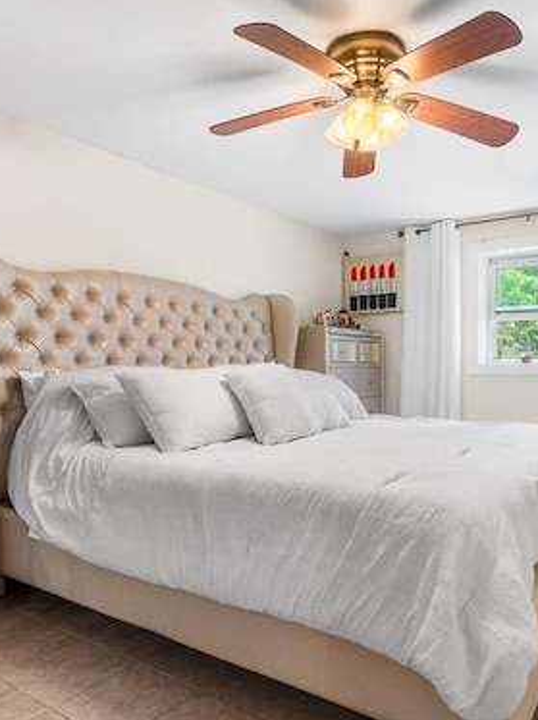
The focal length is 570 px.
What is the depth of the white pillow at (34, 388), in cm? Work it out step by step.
Opposite edges: (55, 370), (26, 410)
Physical span ~ 21.9 cm
Span in the image = sqrt((55 - 26)**2 + (410 - 370)**2) = 49 px
Depth = focal length * physical span / span in the image = 570 * 21.9 / 49 = 254.8 cm
